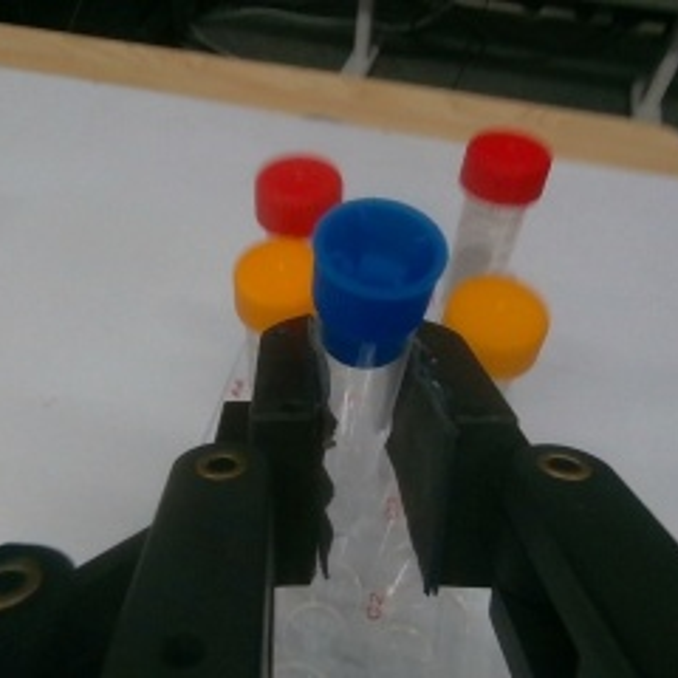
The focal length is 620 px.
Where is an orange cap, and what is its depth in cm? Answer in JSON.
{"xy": [498, 317], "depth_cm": 12.2}
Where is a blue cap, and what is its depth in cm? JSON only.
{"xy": [377, 241], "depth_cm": 6.6}
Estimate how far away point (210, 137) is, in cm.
37.7
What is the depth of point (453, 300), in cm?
12.7
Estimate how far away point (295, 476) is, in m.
0.077
